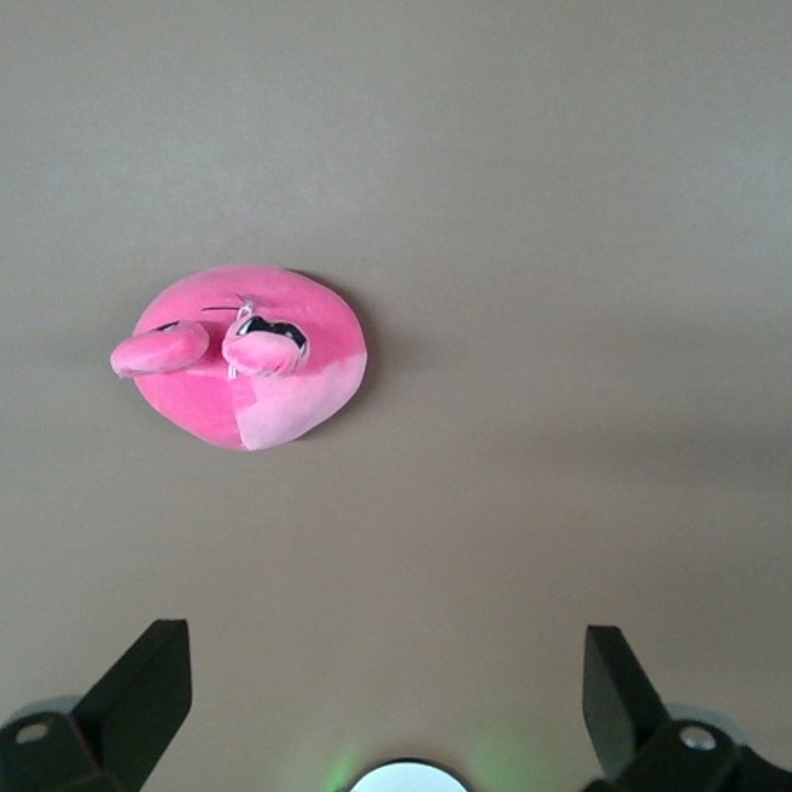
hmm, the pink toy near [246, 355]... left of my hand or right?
Pretty sure it's left.
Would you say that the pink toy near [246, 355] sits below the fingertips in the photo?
No.
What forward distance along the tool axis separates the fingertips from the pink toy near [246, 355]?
10.7 inches from the fingertips.
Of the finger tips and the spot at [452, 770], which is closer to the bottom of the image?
The spot at [452, 770] is nearer the bottom of the image than the finger tips.
